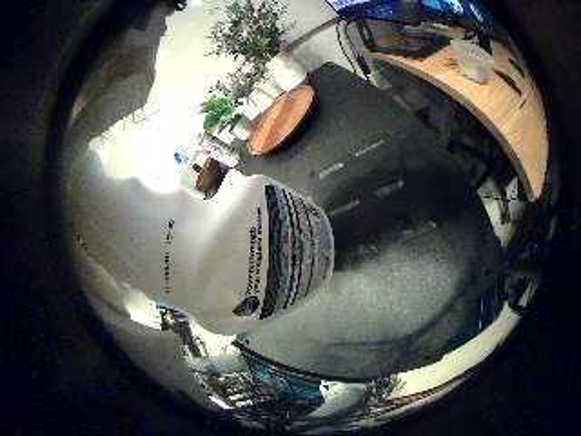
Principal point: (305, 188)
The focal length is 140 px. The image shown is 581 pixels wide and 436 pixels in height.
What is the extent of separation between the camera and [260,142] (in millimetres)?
369

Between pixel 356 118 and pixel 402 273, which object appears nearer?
pixel 402 273

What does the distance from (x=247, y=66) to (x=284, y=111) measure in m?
0.38

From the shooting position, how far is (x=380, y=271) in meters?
0.14

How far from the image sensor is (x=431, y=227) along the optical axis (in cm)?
12.1

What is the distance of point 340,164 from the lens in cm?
23.0

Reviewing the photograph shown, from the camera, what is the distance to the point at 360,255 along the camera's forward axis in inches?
6.23

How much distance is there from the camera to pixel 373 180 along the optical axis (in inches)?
7.32

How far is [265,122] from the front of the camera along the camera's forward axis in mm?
410

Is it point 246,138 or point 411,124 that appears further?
point 246,138

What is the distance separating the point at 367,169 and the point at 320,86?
358 mm

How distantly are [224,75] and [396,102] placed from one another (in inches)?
27.59

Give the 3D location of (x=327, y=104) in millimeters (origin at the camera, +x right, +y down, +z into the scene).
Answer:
(48, -207, 320)

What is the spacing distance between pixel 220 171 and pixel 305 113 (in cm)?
50.5

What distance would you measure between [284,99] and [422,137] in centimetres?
41.9

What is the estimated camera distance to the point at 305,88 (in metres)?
0.34

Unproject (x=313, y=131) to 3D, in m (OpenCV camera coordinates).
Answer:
(0.009, -0.124, 0.307)

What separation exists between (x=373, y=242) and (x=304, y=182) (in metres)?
0.16

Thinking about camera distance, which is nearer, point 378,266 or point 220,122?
point 378,266

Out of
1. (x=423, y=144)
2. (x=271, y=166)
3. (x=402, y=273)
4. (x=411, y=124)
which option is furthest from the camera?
(x=271, y=166)

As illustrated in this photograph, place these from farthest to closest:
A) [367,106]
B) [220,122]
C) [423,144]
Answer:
1. [220,122]
2. [367,106]
3. [423,144]

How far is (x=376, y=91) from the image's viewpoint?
243 millimetres

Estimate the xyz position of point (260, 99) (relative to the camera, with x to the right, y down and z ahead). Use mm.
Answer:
(-176, -308, 425)
